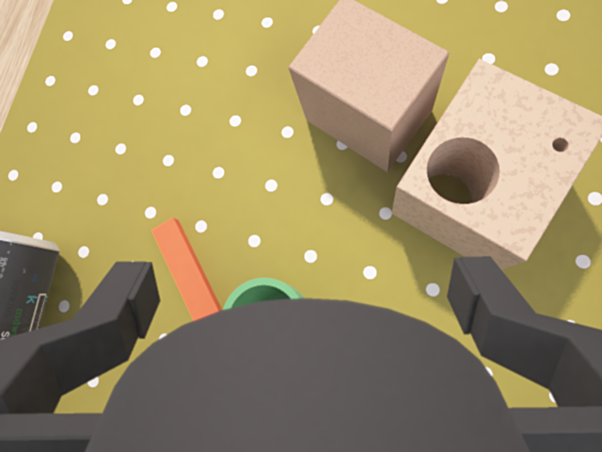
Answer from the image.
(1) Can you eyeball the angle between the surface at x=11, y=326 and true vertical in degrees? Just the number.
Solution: 14
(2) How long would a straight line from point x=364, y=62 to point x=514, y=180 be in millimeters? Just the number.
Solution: 97
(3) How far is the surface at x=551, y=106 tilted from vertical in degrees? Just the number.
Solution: 90
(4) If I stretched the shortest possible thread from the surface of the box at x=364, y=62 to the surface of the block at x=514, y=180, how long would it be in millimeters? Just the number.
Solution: 14
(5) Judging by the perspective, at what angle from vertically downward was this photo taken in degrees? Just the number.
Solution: 14
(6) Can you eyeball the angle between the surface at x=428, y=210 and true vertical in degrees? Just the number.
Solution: 1
